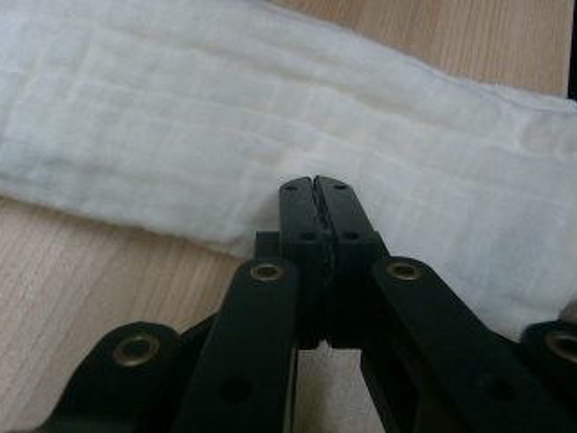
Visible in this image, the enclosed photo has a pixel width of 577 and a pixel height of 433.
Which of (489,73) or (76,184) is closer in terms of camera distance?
(76,184)

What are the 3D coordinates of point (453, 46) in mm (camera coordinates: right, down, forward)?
(60, -62, 142)

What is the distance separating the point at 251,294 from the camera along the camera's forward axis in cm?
6.6

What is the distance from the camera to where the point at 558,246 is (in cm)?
10.3

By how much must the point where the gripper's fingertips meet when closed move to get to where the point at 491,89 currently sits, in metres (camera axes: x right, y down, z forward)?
(0.058, -0.044, 0.017)

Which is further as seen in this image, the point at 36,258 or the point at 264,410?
the point at 36,258

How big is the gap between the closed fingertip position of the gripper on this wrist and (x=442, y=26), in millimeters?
92

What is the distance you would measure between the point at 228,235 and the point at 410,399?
0.05m

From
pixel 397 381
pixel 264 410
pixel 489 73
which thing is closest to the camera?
pixel 264 410

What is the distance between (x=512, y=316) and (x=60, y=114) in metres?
0.12

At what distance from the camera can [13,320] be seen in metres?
0.10

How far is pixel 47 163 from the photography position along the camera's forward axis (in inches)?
3.44

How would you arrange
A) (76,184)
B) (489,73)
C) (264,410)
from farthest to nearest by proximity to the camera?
(489,73) > (76,184) > (264,410)

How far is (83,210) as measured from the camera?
99 millimetres

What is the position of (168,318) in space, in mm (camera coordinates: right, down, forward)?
(-31, 27, 102)

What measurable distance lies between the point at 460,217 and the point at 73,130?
0.10 metres

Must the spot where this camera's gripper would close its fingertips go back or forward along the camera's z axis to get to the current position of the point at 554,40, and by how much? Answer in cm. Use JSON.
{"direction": "forward", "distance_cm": 3.8}

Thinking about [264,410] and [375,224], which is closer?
[264,410]

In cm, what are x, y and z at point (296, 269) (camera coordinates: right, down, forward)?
(0.1, 1.0, 7.1)

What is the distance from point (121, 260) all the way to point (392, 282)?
2.85 inches

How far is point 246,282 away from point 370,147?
5.5cm

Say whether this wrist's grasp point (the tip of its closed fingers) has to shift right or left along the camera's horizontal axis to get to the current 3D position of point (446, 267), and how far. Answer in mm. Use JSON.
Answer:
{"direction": "right", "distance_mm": 31}

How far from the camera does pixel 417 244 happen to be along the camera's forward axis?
0.330 ft

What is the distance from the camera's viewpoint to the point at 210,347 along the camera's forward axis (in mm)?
55

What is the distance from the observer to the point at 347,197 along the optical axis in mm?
91

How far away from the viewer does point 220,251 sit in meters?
0.10

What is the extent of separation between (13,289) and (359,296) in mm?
87
